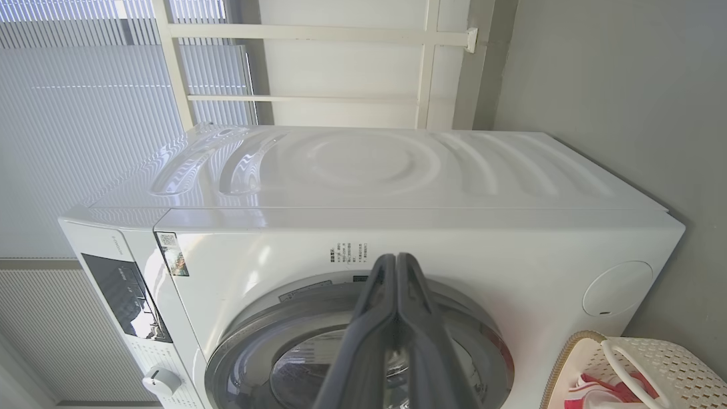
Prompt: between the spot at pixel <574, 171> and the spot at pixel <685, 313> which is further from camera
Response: spot at pixel <574, 171>

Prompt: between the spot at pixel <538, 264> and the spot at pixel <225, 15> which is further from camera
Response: spot at pixel <225, 15>

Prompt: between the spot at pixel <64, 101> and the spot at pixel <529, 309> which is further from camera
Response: spot at pixel <64, 101>

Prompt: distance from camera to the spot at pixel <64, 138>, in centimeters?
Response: 113.9

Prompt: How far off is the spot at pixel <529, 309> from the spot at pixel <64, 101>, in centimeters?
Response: 145.2

